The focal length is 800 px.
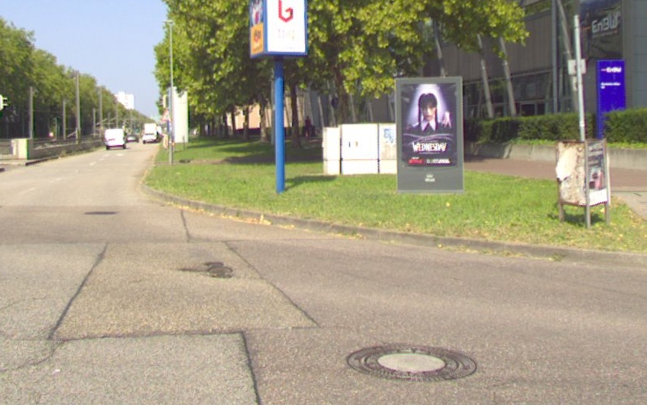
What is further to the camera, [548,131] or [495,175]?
[548,131]

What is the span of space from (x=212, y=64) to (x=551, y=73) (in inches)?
1180

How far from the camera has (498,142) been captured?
1382 inches

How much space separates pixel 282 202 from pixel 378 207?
6.93 ft

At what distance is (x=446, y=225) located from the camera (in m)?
11.8

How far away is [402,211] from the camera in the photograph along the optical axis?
539 inches

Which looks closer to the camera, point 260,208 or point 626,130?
point 260,208

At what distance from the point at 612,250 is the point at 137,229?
22.6 feet

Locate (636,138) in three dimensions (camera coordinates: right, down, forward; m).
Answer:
(9.91, -1.99, 25.82)

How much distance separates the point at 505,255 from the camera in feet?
34.2

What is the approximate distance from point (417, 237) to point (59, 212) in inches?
292

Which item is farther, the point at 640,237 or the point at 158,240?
the point at 158,240

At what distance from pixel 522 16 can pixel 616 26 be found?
20429mm

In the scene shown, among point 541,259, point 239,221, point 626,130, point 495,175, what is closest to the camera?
point 541,259

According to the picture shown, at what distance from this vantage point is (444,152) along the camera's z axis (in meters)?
17.0

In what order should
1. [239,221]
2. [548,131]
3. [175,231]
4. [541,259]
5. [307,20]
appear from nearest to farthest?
[541,259] < [175,231] < [239,221] < [307,20] < [548,131]

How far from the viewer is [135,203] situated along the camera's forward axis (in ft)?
58.8

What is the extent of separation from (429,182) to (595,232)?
20.7ft

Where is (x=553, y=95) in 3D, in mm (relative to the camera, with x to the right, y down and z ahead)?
(16243, -7413, 57213)

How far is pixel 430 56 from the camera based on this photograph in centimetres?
4174

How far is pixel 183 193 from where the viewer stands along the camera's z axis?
59.8 feet

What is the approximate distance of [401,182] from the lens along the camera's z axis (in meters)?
21.3

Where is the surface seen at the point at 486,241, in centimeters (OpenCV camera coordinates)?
(212, 49, 1067)
